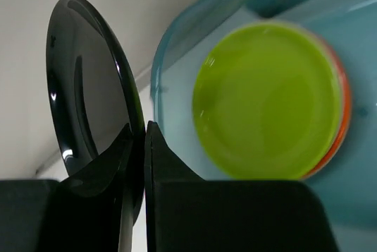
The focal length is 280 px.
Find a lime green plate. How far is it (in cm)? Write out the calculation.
Position in the image: (268, 101)
Edge pixels: (192, 100), (351, 100)
Apparent span = 351 - 192 = 159 px
Real span ≈ 14.4 cm
Distance = focal length × real span / apparent span = 280 × 14.4 / 159 = 25.4 cm
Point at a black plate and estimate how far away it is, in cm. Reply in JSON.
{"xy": [92, 112], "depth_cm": 20.0}
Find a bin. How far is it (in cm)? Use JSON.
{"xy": [208, 34], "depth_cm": 30.3}
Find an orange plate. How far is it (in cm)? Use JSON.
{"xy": [347, 106], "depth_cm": 20.8}
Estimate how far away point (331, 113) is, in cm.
20.9
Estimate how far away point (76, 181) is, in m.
0.075
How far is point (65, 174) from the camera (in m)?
0.707
